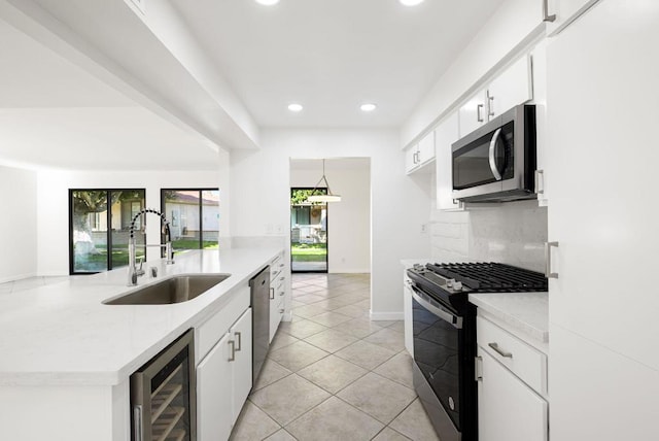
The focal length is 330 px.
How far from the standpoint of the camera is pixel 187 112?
2.70 metres

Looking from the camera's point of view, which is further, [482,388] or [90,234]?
[90,234]

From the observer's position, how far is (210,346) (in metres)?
1.48

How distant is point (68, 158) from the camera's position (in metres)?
6.17

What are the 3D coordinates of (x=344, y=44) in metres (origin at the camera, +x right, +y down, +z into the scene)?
(0.10, -1.16, 2.14)

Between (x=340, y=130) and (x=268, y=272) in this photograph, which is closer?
(x=268, y=272)

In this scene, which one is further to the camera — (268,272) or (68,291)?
(268,272)

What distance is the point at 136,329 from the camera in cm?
108

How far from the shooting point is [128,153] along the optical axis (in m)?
5.83

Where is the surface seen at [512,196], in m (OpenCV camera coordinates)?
(0.92, -0.12, 1.64)

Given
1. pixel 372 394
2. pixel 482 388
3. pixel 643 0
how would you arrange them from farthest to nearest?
pixel 372 394 → pixel 482 388 → pixel 643 0

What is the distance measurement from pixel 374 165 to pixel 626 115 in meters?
3.35

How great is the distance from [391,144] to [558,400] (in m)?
3.44

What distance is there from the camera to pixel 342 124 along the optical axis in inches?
154

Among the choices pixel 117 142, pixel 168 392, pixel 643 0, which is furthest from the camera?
pixel 117 142

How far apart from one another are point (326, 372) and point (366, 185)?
5.56 meters

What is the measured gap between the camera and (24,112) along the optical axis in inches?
142

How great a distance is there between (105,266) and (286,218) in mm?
6595

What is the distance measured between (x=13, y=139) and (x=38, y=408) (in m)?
5.84

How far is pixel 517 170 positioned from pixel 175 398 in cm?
163

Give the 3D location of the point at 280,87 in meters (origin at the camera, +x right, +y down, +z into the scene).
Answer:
(-0.42, -1.16, 2.82)

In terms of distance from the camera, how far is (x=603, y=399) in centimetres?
81

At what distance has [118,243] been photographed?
26.5ft
